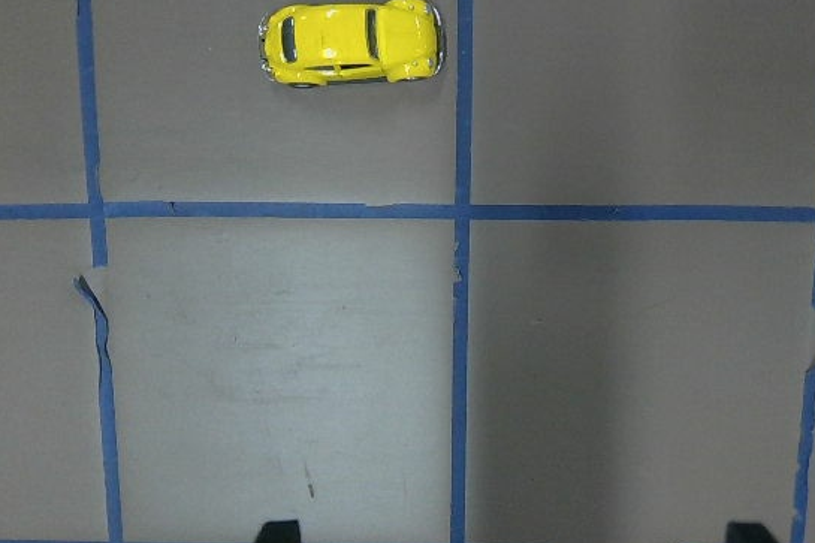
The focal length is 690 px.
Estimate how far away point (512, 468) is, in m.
0.48
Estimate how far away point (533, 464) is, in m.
0.48
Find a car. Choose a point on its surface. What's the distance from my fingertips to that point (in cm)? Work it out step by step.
Where the fingertips would meet: at (507, 538), depth: about 16.0 cm
Car: at (392, 41), depth: about 41.5 cm
Forward = object depth - fingertip depth = 41.5 - 16.0 = 25.5 cm
Right of the fingertips: about -5.0 cm
Down from the fingertips: about -20.5 cm
Total distance = sqrt(forward^2 + right^2 + down^2) = sqrt(25.5^2 + (-5.0)^2 + (-20.5)^2) = 33.1 cm
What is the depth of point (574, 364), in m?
0.47
